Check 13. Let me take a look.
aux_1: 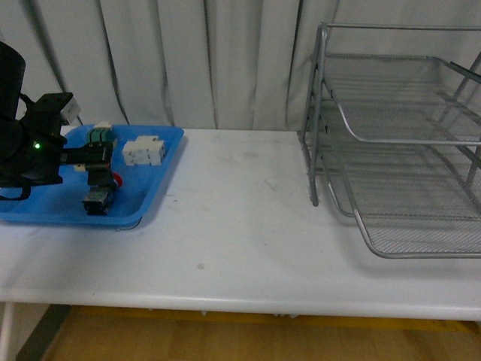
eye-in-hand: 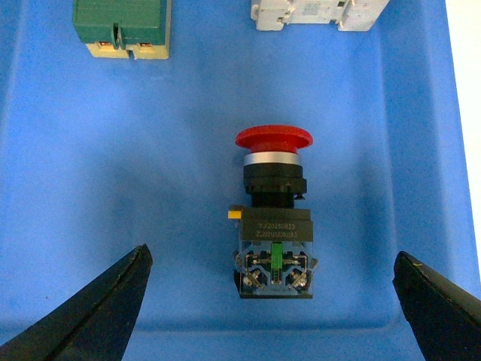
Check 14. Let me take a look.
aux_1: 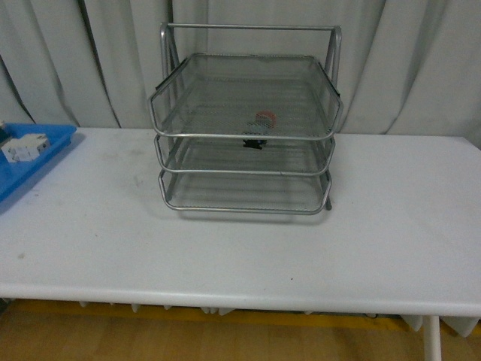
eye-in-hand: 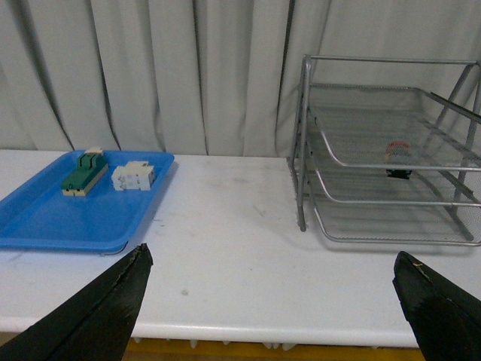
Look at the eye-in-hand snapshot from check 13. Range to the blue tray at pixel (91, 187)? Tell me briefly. 16.0 cm from the camera.
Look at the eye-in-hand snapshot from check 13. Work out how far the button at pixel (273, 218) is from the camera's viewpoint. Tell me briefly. Around 12.9 cm.
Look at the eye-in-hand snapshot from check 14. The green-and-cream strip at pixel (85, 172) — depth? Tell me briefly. Roughly 62.9 cm.
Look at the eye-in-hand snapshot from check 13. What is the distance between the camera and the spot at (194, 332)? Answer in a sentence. The depth is 14.7 cm.
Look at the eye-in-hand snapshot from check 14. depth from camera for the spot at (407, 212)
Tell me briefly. 56.2 cm from the camera.
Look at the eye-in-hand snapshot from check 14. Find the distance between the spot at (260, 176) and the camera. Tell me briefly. Somewhere near 67.8 cm.
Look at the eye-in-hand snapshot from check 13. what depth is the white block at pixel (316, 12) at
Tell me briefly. 17.5 cm, roughly.
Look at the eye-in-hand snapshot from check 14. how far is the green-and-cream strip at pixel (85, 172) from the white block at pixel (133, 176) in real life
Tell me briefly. Straight line: 11.4 cm.
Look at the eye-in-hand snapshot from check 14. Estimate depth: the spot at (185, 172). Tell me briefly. 69.3 cm from the camera.
